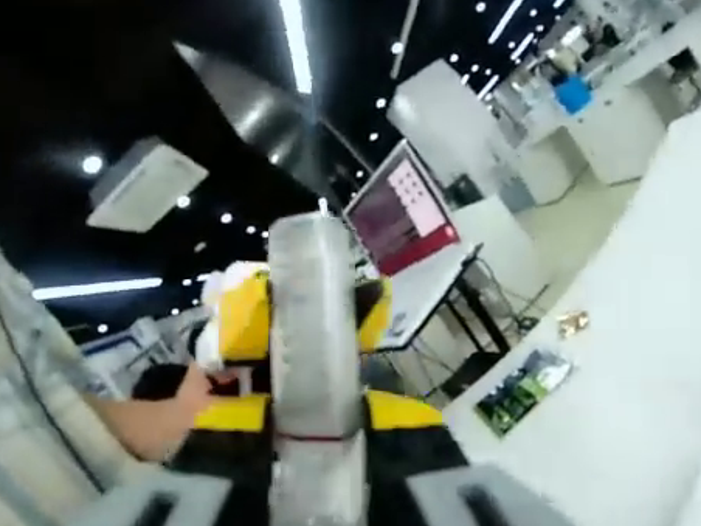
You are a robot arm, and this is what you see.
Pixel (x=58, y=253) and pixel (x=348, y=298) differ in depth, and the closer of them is pixel (x=348, y=298).
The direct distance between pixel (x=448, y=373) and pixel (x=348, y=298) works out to 6.2ft.
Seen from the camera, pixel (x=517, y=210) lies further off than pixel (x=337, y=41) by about 3.6ft.
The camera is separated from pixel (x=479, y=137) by 13.3ft.
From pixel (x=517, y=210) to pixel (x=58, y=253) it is 18.3ft.
